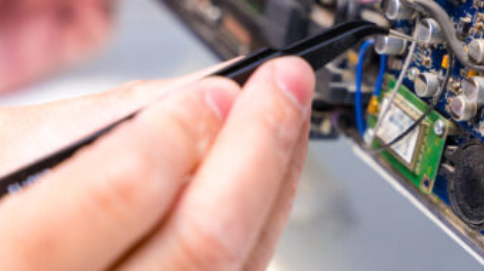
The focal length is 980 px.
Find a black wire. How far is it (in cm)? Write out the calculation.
Location: (424, 113)
Endpoints: (377, 153), (453, 60)
Span in the image = √((453 − 377)² + (153 − 60)²) = 120 px
Actual span ≈ 3.2 cm
Distance from the camera = focal length × actual span / span in the image = 980 × 3.2 / 120 = 26.1 cm
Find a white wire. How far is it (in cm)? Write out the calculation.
Location: (396, 86)
Endpoints: (376, 126), (414, 43)
Span in the image = √((414 − 376)² + (126 − 43)²) = 91 px
Actual span ≈ 2.5 cm
Distance from the camera = focal length × actual span / span in the image = 980 × 2.5 / 91 = 26.9 cm
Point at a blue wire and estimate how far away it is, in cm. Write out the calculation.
Location: (359, 87)
Endpoints: (361, 136), (366, 40)
Span in the image = √((366 − 361)² + (136 − 40)²) = 96 px
Actual span ≈ 2.6 cm
Distance from the camera = focal length × actual span / span in the image = 980 × 2.6 / 96 = 26.5 cm
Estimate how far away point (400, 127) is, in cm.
25.8
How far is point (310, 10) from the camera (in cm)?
29.4
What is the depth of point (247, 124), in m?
0.20
